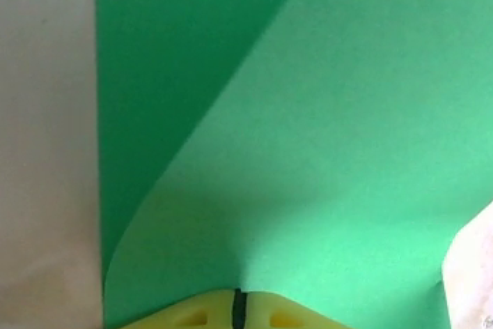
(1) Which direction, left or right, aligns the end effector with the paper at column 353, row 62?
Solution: right
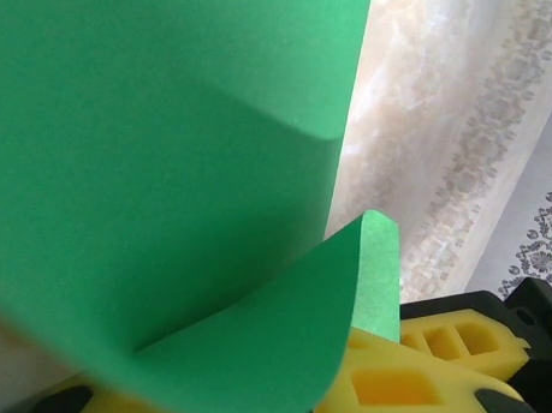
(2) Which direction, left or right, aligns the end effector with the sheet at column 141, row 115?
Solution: left
